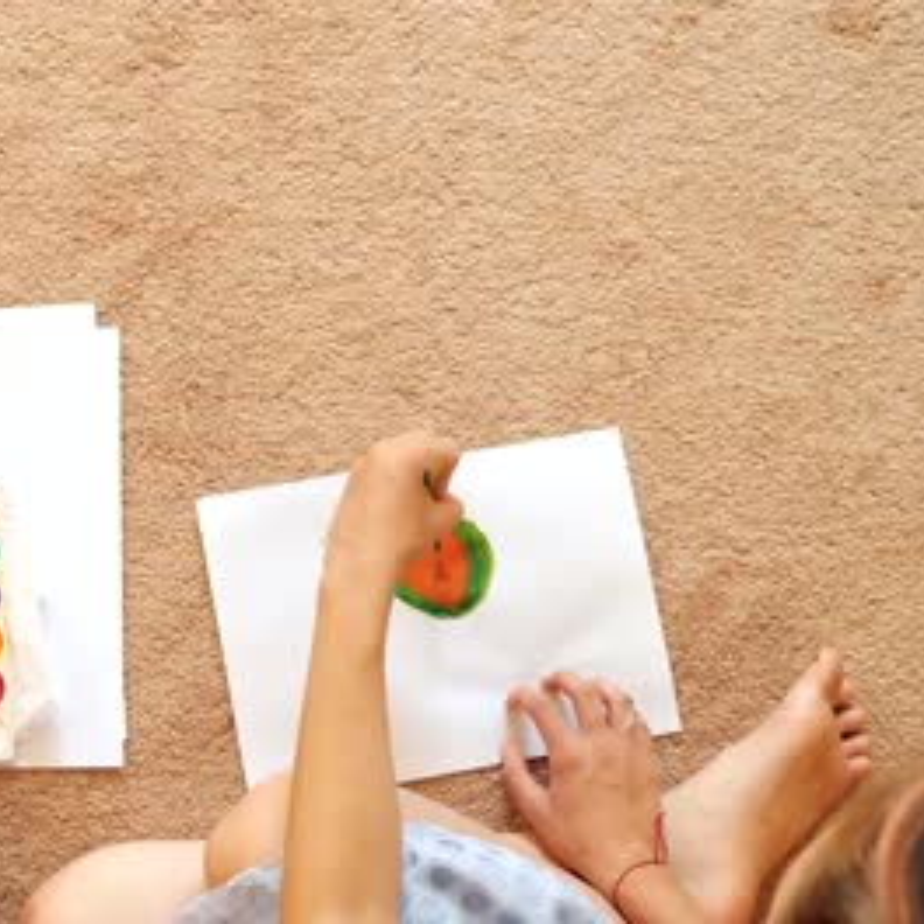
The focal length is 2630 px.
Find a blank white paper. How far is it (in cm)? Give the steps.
Pixel: (474, 652)
Endpoints: (222, 638), (649, 575)
Apparent span = √((649 − 222)² + (638 − 575)²) = 432 px
Actual span ≈ 29.4 cm
Depth = focal length × actual span / apparent span = 2630 × 29.4 / 432 = 179.0 cm
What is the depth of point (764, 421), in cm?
181.2
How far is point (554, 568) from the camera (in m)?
1.789
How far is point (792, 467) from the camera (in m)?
1.809
